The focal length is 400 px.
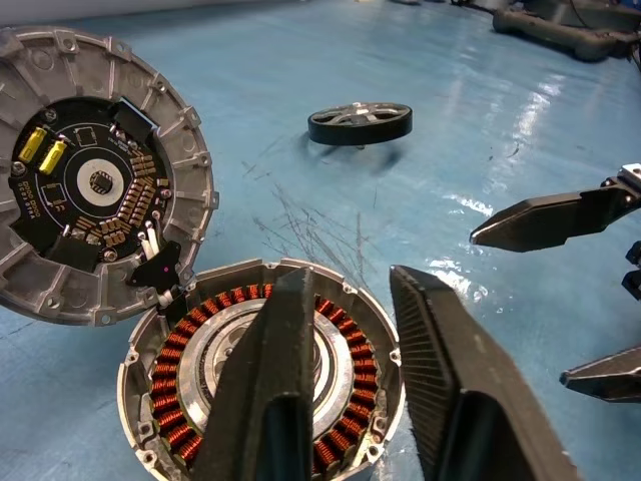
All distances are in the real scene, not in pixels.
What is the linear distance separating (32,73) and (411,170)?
0.852 ft

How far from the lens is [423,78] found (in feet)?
1.701

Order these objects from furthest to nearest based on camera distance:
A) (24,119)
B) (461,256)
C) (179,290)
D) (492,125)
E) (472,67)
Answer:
(472,67)
(492,125)
(461,256)
(179,290)
(24,119)

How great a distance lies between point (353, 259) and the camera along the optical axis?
23.3cm

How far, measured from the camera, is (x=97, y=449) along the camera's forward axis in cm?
14.3

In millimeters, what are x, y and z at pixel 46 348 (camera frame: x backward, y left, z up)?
(-171, 119, -45)

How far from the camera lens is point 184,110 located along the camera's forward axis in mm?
162

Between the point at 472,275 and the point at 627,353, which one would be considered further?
the point at 472,275

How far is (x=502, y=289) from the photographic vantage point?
0.227 m

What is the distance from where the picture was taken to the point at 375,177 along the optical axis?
30.6cm

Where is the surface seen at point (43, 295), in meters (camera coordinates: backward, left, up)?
(-0.118, 0.083, -0.015)

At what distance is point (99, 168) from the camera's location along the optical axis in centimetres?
13.9

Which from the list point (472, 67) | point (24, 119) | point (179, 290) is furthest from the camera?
point (472, 67)

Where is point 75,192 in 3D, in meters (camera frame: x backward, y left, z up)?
(-0.132, 0.082, 0.017)

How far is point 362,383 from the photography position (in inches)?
5.51

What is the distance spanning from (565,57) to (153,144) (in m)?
0.843

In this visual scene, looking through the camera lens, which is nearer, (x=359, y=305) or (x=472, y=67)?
(x=359, y=305)

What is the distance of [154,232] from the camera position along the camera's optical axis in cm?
15.4

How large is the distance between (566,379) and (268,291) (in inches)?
4.55

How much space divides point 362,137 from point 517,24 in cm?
76.8

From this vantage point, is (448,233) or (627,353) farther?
(448,233)

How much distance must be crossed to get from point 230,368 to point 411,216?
220 mm
